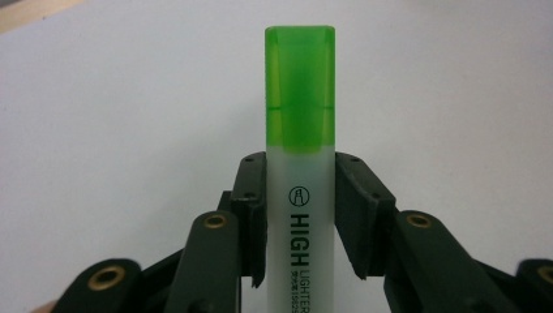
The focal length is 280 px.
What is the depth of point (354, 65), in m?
0.24
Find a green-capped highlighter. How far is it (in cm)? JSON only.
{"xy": [298, 44], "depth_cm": 8.5}
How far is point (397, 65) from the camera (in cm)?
23.8
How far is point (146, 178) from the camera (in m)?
0.19
